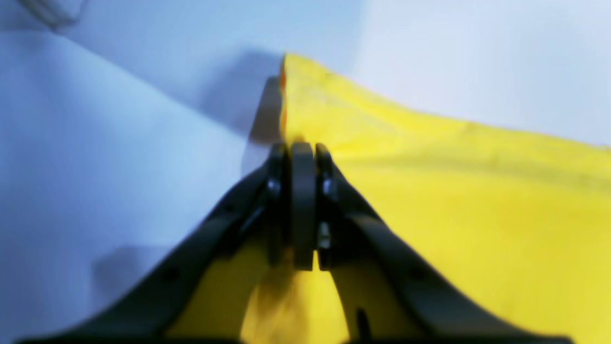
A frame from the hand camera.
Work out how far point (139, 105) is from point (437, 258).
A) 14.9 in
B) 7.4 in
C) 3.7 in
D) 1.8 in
B)
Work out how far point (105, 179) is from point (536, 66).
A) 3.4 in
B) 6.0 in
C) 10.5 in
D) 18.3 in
C)
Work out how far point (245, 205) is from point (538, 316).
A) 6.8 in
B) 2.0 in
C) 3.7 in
A)
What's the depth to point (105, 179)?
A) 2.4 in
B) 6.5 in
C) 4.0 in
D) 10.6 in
B)
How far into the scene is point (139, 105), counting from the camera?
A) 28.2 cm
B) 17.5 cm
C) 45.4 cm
B)
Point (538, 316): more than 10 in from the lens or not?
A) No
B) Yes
A)
